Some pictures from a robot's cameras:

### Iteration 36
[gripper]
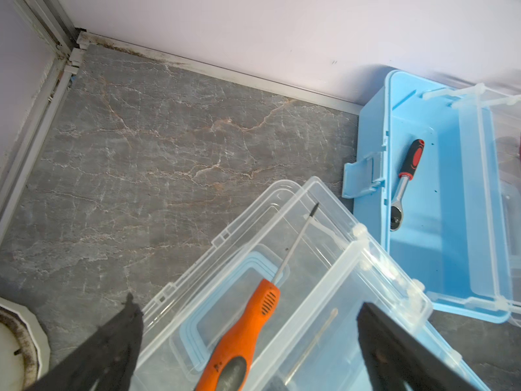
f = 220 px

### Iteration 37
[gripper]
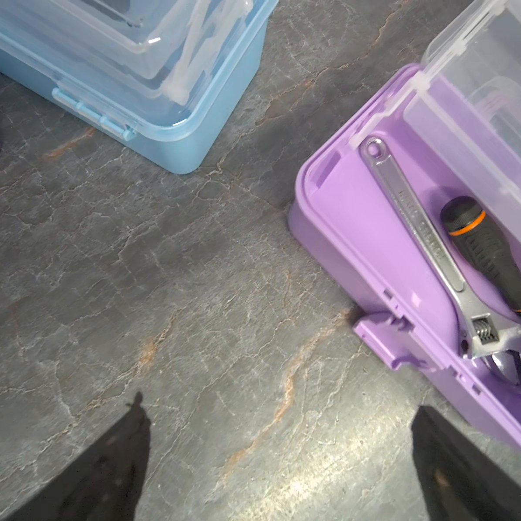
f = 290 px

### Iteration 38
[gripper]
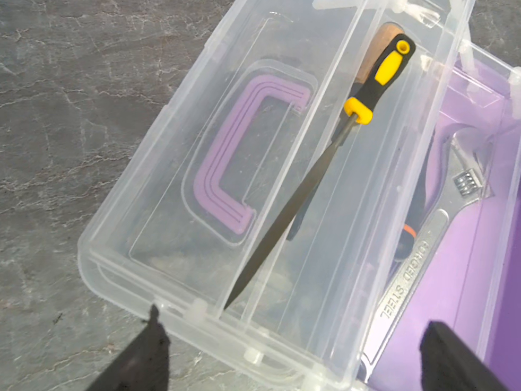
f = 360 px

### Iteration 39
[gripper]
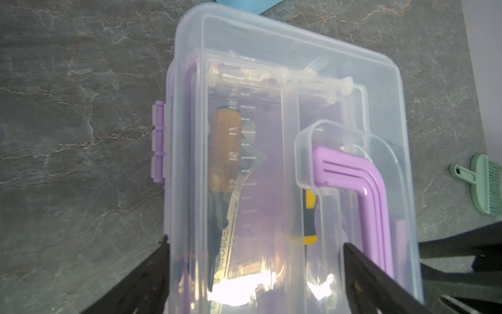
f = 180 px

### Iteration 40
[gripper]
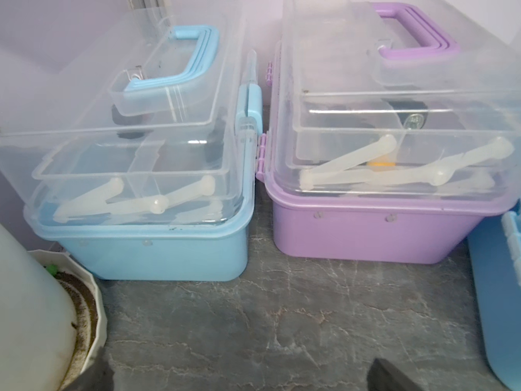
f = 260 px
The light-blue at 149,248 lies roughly one hundred fourteen millimetres from the fingertips.
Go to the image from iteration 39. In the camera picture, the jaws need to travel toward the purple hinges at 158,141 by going up.
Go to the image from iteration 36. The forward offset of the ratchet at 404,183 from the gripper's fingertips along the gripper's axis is two hundred twenty-seven millimetres.
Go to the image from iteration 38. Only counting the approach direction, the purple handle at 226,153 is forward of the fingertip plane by one hundred ninety-one millimetres.
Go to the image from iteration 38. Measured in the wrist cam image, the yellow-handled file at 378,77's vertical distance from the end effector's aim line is twenty millimetres up.
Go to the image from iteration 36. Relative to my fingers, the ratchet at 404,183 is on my right.
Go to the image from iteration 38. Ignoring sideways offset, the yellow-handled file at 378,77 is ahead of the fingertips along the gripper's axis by one hundred fifty-nine millimetres.
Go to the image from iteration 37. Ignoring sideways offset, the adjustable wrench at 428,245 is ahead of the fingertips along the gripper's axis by one hundred eighty-three millimetres.
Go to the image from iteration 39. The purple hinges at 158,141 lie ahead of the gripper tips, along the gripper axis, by thirty-six millimetres.
